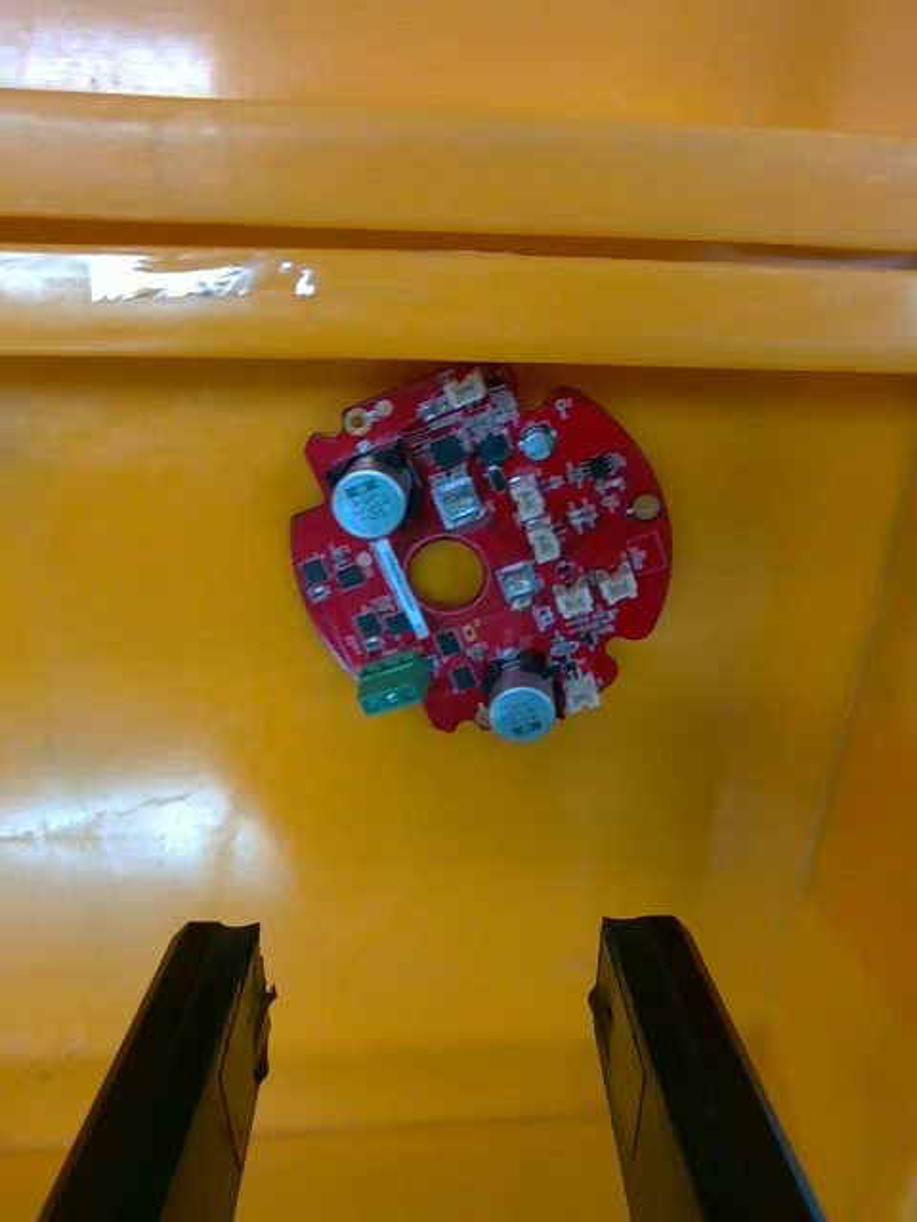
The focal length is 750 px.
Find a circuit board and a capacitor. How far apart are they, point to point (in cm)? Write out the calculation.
Circuit board: pixel (568, 531), depth ≈ 17.9 cm
Capacitor: pixel (367, 499), depth ≈ 16.2 cm
Offset in the image plane ≈ 4.6 cm
Depth offset = 17.9 − 16.2 = 1.7 cm
Total distance = √(offset in the image plane² + depth offset²) = √(4.6² + 1.7²) = 4.9 cm
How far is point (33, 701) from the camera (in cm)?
19.8
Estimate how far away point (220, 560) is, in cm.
18.7
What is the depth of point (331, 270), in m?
0.11
